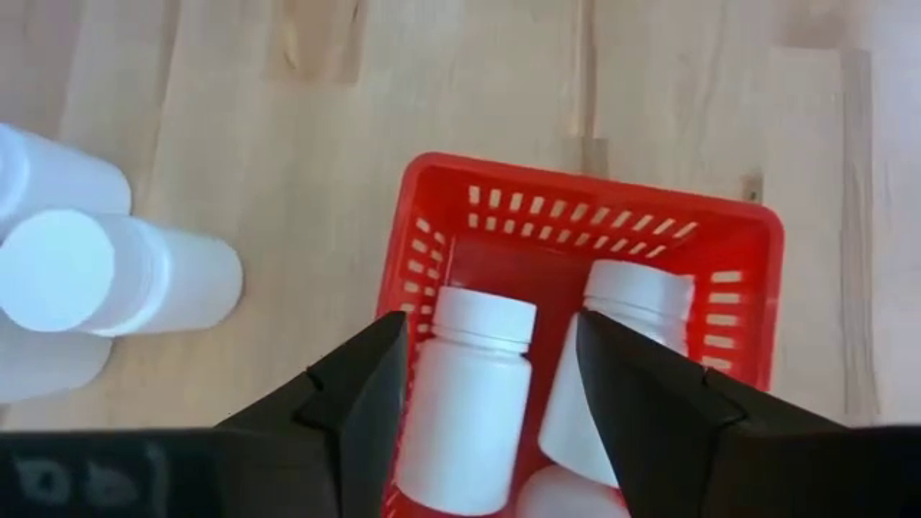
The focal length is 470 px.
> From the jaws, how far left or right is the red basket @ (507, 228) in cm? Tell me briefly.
For the red basket: 0.8 cm to the right.
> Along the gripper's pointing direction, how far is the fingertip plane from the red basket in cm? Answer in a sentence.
The red basket is 7.5 cm ahead.
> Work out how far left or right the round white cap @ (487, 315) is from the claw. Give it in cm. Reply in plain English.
Roughly 0.1 cm to the left for the round white cap @ (487, 315).
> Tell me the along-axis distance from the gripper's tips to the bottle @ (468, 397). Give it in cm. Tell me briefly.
Estimated 2.9 cm.
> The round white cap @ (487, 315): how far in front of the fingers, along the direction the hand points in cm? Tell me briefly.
4.2 cm ahead.
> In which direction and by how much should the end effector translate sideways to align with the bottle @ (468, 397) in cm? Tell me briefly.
Something like 0.7 cm to the left.
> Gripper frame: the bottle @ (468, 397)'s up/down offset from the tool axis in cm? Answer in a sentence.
Shift 4.0 cm down to line up.
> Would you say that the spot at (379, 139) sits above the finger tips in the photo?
Yes.
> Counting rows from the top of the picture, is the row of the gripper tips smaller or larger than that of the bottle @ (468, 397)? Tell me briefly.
The row number is smaller for the gripper tips.
